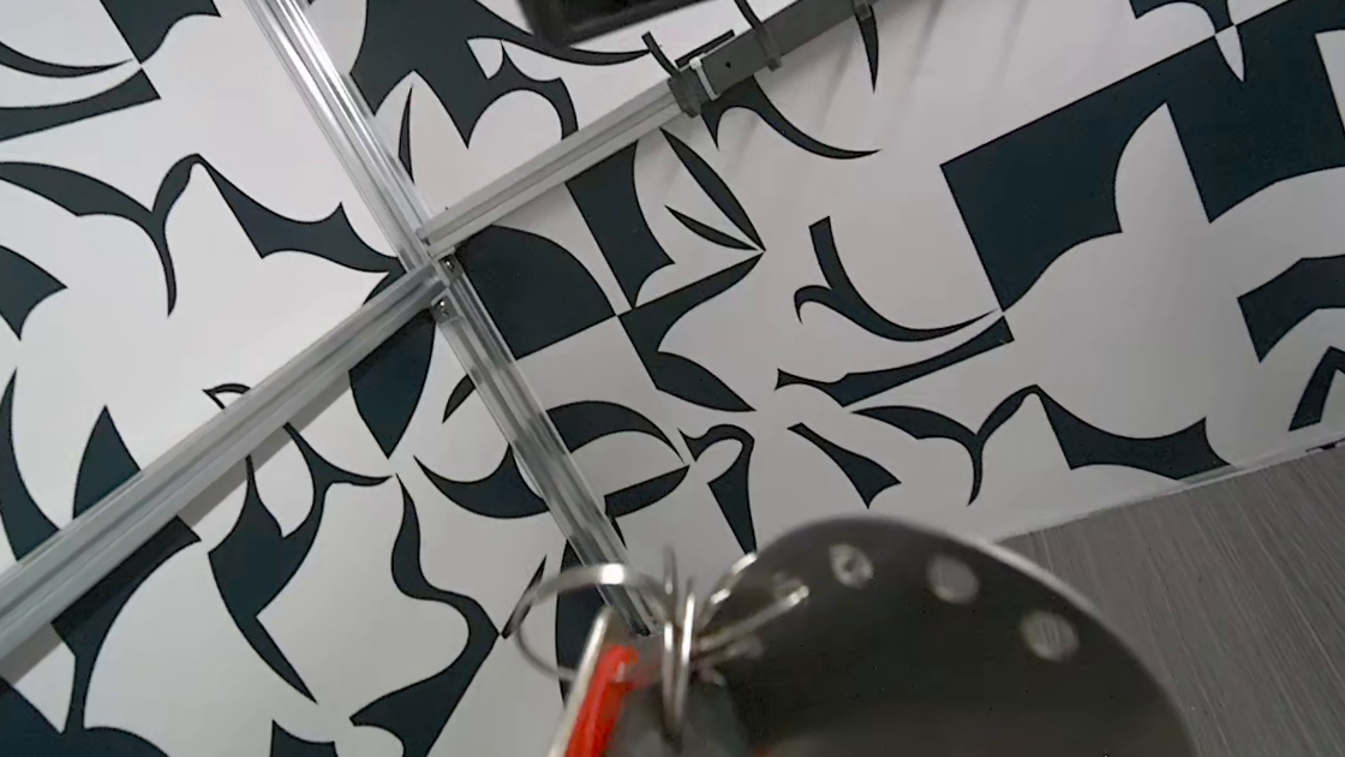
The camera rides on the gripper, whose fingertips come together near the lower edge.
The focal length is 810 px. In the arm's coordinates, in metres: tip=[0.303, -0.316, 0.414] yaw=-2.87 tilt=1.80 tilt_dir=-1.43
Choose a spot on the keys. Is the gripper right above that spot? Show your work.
Keys: pixel (589, 717)
Spot straight below the gripper: (662, 741)
Offset right in the image ≈ -0.003 m
Offset up in the image ≈ -0.006 m (as if seen from straight overhead; perspective puts the point's pixel above the landing spot)
Image right, in the arm's axes = (cos(yaw), sin(yaw)) = (cos(-2.87), sin(-2.87)) = (-0.963, -0.268)
Image up, in the arm's axes = (-sin(yaw), cos(yaw)) = (0.268, -0.963)
Move = offset right × image right + offset up × image up = -0.003 × (-0.963, -0.268) + (-0.006) × (0.268, -0.963) = (0.001, 0.007) m
New position = tip + move = (0.303, -0.316) + (0.001, 0.007) = (0.304, -0.309) m
Distance to move = √(0.001² + 0.007²) = 0.007 m
Lined up (within 0.02 m)? 0.007 < 0.02, so yes
